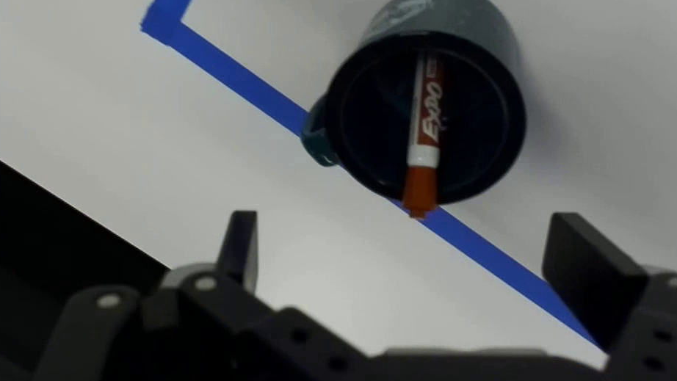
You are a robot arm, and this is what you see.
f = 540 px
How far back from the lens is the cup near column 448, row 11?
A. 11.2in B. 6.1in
A

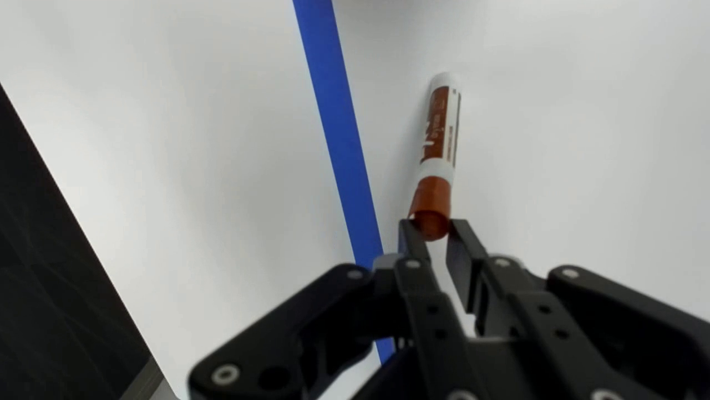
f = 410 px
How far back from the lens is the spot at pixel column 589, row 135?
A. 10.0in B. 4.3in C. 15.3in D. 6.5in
A

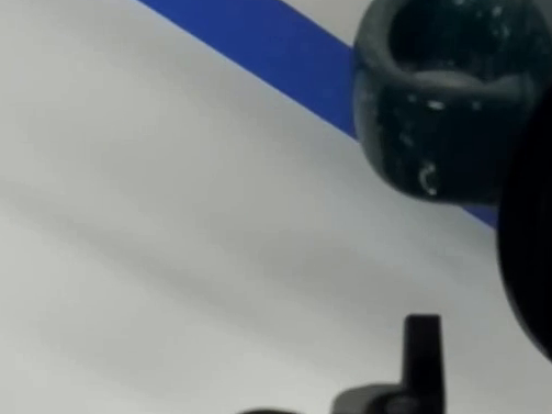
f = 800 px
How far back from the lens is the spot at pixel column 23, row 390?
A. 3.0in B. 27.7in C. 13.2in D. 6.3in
C

